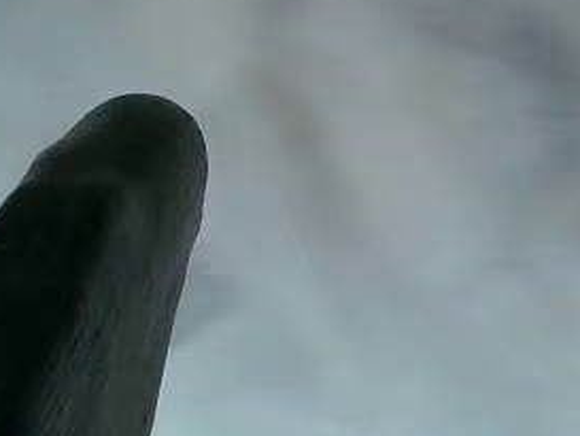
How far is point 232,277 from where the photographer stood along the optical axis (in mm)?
818

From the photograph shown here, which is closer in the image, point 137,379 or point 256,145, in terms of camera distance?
point 137,379

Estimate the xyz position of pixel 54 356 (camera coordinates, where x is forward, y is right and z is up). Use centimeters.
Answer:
(6.4, -1.6, -0.9)

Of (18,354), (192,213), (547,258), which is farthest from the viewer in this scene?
(547,258)

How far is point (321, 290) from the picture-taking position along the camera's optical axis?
2.564 ft

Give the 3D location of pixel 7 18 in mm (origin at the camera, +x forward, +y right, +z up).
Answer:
(905, -285, 206)

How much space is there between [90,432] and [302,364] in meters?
0.73

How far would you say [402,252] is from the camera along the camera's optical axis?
2.457 feet

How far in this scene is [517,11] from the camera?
705 millimetres

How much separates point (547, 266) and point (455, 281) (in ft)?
0.26

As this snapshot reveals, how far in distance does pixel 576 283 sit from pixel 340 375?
0.22 metres

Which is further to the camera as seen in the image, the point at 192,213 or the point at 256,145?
the point at 256,145

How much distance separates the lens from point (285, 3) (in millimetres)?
772

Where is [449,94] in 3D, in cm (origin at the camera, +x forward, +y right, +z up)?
(72.5, 13.7, 10.7)

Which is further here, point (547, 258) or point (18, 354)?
point (547, 258)

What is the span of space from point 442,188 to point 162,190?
2.168ft

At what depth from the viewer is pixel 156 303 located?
0.284 ft

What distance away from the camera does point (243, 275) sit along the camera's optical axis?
0.81 meters

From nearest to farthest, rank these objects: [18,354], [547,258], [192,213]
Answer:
1. [18,354]
2. [192,213]
3. [547,258]

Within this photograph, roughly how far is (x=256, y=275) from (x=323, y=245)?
7.2cm

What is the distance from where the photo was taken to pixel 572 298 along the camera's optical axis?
694mm

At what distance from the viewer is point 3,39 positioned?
909 millimetres
